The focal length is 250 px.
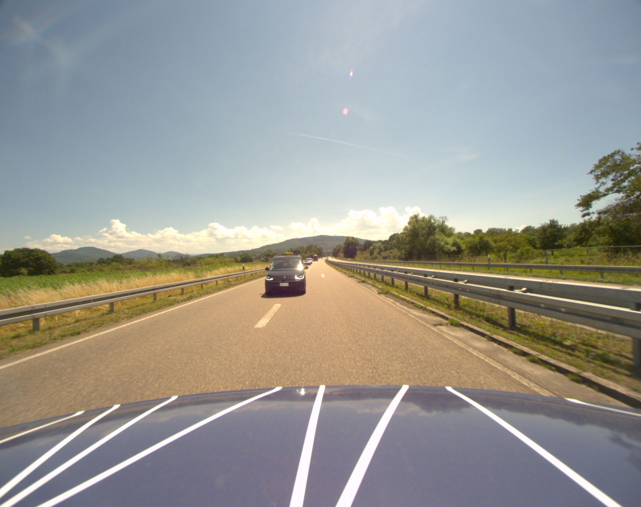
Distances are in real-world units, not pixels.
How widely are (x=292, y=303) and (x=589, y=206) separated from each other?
39505 millimetres

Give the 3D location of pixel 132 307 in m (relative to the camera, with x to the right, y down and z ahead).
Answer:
(-7.19, 2.07, 9.42)

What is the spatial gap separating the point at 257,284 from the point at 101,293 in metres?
8.62

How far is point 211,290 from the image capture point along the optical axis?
45.1ft

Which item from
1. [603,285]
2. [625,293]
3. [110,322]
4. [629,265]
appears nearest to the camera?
[110,322]

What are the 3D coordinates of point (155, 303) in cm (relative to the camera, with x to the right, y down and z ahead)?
(-647, 196, 963)

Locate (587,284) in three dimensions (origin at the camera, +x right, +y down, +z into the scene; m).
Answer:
(13.05, 1.52, 11.81)

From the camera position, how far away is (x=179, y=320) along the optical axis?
7.19 meters

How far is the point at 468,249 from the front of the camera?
135 ft

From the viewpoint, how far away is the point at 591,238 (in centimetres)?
2626

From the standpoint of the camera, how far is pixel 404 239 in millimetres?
61549

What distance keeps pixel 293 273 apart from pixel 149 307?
5.55 m

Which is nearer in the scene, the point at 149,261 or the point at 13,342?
the point at 13,342

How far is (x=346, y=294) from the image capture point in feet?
36.3

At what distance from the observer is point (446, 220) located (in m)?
53.9

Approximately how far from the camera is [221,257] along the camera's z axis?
78352 mm

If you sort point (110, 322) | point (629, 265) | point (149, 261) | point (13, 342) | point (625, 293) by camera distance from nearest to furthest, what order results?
point (13, 342)
point (110, 322)
point (625, 293)
point (629, 265)
point (149, 261)

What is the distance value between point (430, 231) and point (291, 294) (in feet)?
172

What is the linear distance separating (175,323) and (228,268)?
17900 mm

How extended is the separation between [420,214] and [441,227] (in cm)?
596

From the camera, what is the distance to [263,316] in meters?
7.36

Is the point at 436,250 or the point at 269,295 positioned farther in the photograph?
the point at 436,250

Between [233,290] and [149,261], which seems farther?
[149,261]
